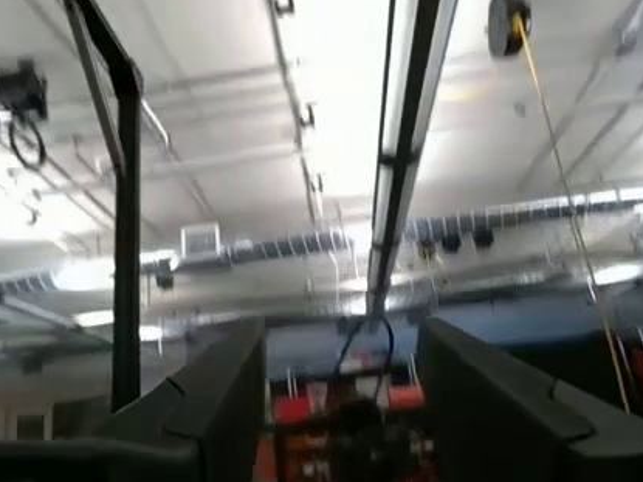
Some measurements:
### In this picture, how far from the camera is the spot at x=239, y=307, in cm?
It's about 523.7 cm away.

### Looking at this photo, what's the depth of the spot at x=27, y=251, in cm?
The spot at x=27, y=251 sits about 388.2 cm away.

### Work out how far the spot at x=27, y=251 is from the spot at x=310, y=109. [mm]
Just about 2653 mm.

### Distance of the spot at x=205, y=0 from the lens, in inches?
82.9 in, roughly.

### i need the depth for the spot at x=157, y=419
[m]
It's about 0.060 m away.

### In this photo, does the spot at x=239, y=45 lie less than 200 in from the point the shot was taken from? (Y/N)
Y

